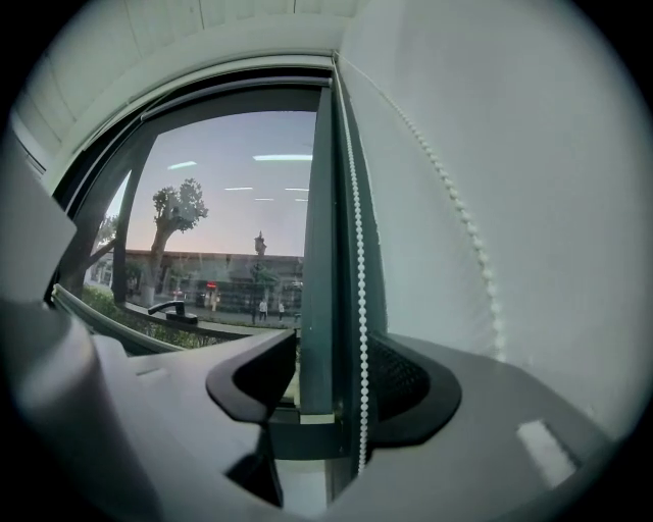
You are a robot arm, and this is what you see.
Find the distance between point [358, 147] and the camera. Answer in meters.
around 0.190 meters
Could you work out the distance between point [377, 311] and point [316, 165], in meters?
around 0.203 meters
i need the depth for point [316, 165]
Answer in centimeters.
around 20.2 centimeters
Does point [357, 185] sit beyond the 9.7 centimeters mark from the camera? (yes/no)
yes
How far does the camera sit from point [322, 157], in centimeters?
around 20.9 centimeters
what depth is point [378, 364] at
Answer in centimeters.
around 7.6 centimeters
